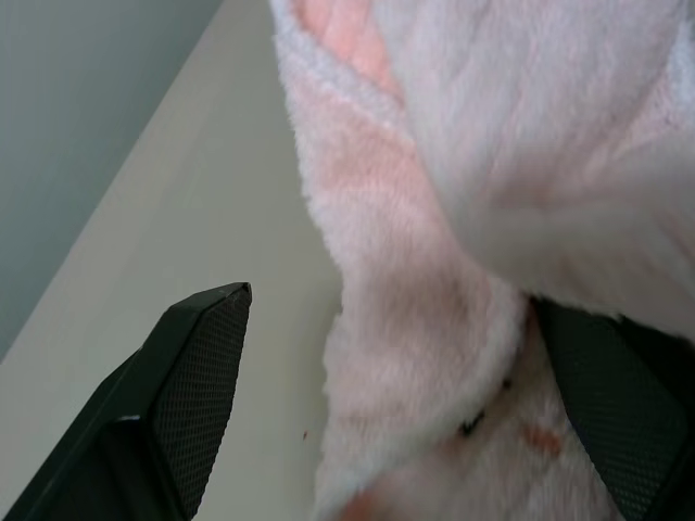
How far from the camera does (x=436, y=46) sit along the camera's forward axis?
7.8 centimetres

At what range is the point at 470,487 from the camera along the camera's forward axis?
0.271 ft

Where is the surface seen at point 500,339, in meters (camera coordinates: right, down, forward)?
(0.028, 0.014, 0.079)

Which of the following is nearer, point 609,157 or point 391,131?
point 609,157

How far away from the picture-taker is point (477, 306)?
0.082m

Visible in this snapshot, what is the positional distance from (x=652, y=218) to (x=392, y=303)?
0.160ft

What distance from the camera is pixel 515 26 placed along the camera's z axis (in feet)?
0.226

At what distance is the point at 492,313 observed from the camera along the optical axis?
80mm

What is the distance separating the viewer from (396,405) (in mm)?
84

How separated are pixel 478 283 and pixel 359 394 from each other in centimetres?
3.4

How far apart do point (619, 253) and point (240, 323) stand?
0.074 m

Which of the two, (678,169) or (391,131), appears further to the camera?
(391,131)

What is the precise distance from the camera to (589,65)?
0.221 feet

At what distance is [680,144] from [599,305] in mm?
29

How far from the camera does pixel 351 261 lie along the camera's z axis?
10.1 centimetres

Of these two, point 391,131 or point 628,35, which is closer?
point 628,35

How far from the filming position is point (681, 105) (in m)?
0.068

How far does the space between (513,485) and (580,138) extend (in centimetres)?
6.4

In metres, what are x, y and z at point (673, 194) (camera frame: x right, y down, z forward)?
(0.052, -0.011, 0.067)

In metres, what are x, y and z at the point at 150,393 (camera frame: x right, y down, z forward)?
(-0.028, 0.019, 0.061)

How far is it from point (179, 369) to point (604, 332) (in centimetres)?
6.9
